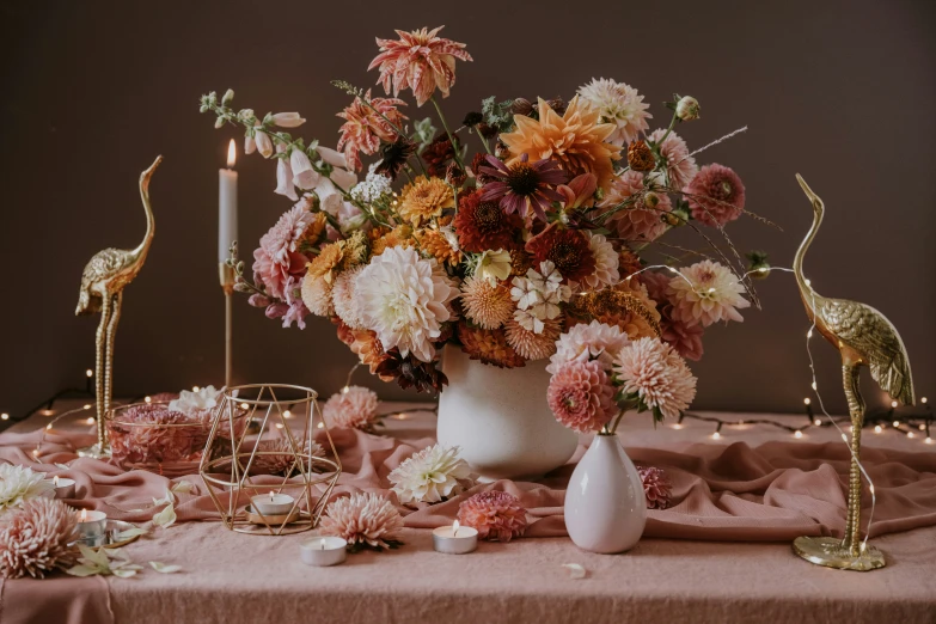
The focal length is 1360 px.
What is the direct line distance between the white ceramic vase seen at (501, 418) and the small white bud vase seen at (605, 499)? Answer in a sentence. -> From the white ceramic vase seen at (501, 418) to the small white bud vase seen at (605, 499) it is 0.7 ft.
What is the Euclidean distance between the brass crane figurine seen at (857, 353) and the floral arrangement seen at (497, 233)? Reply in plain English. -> Straight-line distance, the brass crane figurine seen at (857, 353) to the floral arrangement seen at (497, 233): 1.1 ft.
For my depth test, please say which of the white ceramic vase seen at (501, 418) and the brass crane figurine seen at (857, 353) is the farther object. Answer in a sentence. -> Of the white ceramic vase seen at (501, 418) and the brass crane figurine seen at (857, 353), the one sitting further away is the white ceramic vase.
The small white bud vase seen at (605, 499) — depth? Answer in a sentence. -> The camera sees the small white bud vase seen at (605, 499) at a depth of 3.7 ft.
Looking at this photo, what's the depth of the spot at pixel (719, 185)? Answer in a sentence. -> The spot at pixel (719, 185) is at a depth of 4.2 ft.
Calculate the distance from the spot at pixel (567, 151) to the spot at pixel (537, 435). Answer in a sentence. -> The vector from the spot at pixel (567, 151) to the spot at pixel (537, 435) has a length of 0.9 ft.
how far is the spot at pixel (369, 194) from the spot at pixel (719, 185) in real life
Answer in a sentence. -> Going straight from the spot at pixel (719, 185) to the spot at pixel (369, 194) covers 1.1 ft.
